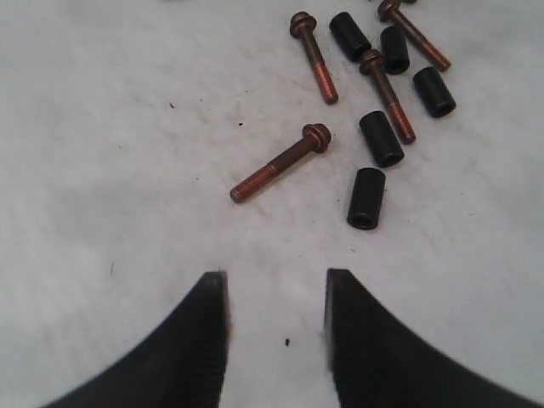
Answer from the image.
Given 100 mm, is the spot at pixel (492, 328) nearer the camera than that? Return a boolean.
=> False
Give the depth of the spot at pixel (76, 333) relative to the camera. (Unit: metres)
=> 0.198 m
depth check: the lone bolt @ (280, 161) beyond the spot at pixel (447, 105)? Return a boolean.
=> False
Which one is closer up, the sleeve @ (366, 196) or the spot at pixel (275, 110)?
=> The sleeve @ (366, 196)
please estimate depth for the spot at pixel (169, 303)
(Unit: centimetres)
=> 21.3 cm
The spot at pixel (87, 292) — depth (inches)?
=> 8.2 in
